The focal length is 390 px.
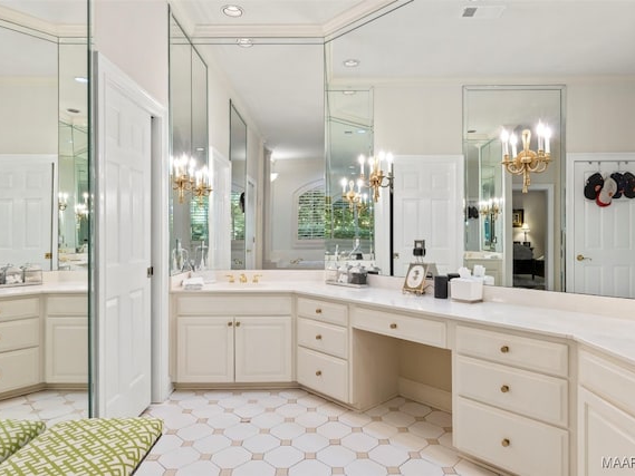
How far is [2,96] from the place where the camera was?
4.24 ft

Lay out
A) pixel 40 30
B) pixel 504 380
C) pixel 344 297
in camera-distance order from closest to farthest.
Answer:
pixel 40 30, pixel 504 380, pixel 344 297

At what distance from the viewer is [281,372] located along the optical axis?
311cm

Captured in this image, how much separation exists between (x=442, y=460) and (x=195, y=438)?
1.48 m

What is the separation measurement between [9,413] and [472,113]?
117 inches

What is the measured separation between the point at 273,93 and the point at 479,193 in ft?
7.03

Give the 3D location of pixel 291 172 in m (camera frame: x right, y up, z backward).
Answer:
(-0.24, 0.62, -3.64)

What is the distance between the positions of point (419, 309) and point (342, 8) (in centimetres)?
251

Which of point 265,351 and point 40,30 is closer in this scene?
point 40,30

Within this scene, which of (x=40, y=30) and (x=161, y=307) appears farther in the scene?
(x=161, y=307)

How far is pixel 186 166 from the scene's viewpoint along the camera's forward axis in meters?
3.33

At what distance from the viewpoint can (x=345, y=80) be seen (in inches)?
135

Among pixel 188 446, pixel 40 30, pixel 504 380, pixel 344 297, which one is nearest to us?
pixel 40 30

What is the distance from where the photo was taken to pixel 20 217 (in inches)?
55.8

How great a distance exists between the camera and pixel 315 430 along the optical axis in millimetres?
2514

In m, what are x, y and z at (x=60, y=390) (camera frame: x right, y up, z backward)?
(-1.19, -0.71, -1.78)

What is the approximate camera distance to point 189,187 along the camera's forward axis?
131 inches

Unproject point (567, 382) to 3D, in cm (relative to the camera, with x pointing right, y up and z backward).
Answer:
(112, -65, -173)

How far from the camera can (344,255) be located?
347 cm

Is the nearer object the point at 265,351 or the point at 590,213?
the point at 590,213

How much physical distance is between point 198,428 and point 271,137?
2516mm

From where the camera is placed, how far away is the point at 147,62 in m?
2.71

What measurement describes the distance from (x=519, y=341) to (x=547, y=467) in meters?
0.57
